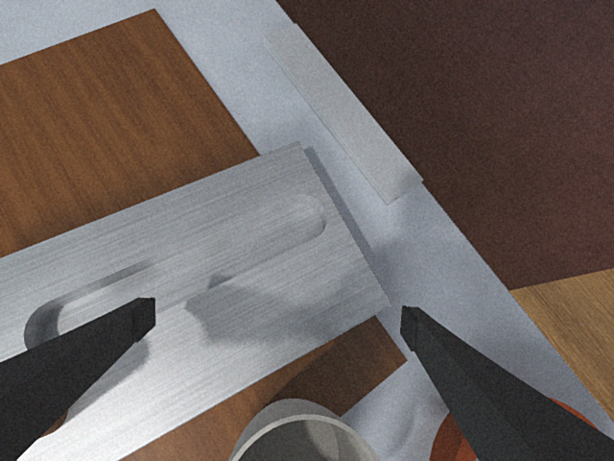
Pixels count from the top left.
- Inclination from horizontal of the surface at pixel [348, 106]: 0°
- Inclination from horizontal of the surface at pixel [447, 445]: 90°
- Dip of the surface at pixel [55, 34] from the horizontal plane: 0°
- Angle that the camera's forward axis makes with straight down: 19°
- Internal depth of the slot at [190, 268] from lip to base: 0.6 inches
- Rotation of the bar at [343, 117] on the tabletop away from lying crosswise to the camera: 55°
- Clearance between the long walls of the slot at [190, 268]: 1.1 inches
